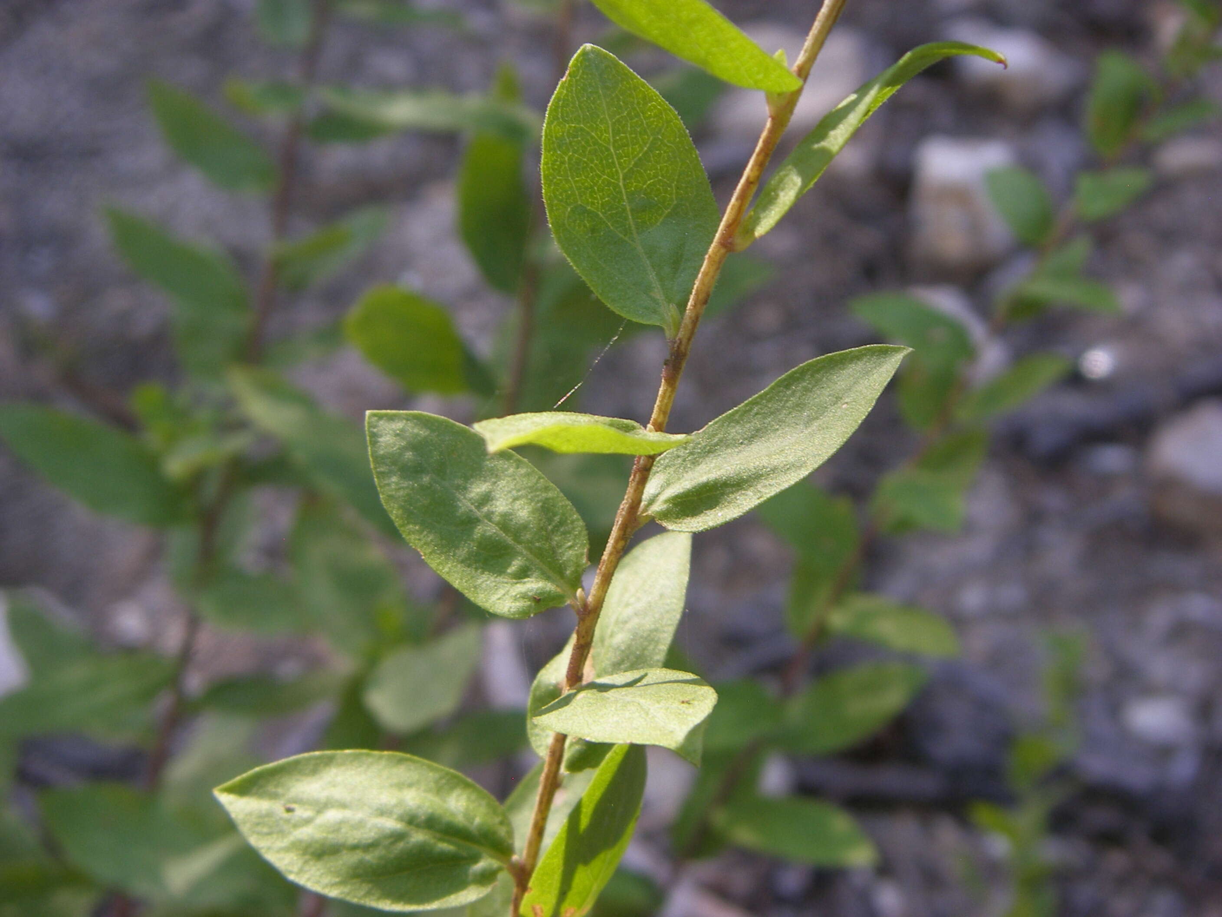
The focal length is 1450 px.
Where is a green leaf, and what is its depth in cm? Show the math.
Location: (625, 189)
Edge pixels: (586, 45), (668, 334)
Apparent size = √((668 − 586)² + (334 − 45)²) = 300 px
Actual size ≈ 3.1 cm
Depth = focal length × actual size / apparent size = 1450 × 3.1 / 300 = 15.0 cm
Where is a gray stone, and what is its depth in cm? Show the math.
Location: (957, 204)
Edge pixels: (956, 272), (958, 138)
Apparent size = √((958 − 956)² + (272 − 138)²) = 134 px
Actual size ≈ 3.1 cm
Depth = focal length × actual size / apparent size = 1450 × 3.1 / 134 = 33.5 cm
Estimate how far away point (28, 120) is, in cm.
31.2
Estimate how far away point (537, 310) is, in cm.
22.3
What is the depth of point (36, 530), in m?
0.284
